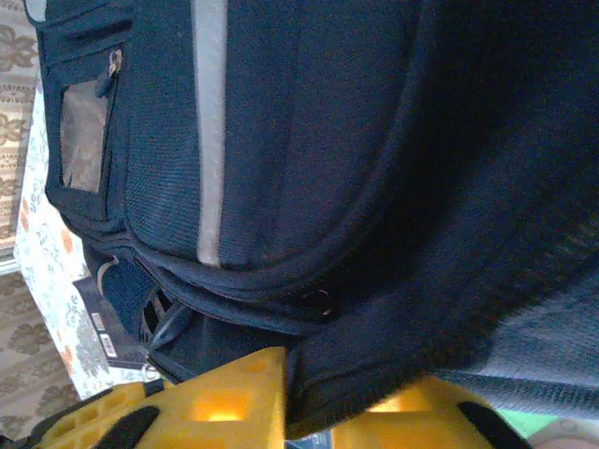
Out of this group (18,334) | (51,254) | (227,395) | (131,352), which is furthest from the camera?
(18,334)

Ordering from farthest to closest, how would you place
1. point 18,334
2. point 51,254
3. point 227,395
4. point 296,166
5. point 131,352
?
point 18,334 > point 51,254 > point 131,352 > point 296,166 > point 227,395

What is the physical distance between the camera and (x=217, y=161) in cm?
10.5

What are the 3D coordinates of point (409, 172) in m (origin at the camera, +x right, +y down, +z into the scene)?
(0.024, -0.012, 0.082)

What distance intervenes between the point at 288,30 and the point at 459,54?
0.040 m

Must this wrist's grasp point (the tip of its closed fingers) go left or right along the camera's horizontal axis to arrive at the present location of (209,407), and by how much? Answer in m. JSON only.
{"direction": "left", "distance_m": 0.020}

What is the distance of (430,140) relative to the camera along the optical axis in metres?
0.080

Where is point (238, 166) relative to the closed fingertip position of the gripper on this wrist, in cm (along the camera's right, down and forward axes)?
(-1.9, -5.2, 0.8)

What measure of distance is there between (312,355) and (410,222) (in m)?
0.038

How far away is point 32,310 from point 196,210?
33.88 inches

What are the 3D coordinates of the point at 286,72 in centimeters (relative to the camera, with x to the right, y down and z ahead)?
(-0.4, -3.8, 9.1)

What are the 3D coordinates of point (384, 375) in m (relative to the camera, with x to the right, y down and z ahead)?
(0.016, 0.030, 0.072)

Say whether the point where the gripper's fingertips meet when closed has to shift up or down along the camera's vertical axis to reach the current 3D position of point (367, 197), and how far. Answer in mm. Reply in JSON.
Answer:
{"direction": "up", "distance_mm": 42}

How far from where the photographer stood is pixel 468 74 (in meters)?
0.076

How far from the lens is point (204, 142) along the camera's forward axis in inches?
4.21

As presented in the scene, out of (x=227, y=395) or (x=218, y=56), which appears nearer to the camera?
(x=227, y=395)

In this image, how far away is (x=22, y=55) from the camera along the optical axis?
0.476 m

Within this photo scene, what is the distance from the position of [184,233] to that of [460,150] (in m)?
0.083

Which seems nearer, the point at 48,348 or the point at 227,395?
the point at 227,395

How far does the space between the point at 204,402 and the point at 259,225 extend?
4.5 cm

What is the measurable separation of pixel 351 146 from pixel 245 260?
0.042m

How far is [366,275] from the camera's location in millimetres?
92

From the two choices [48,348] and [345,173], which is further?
[48,348]

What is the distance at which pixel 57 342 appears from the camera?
2.191ft

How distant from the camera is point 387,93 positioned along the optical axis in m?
0.078

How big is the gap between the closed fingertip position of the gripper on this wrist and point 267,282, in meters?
0.023

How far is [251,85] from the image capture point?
0.096 metres
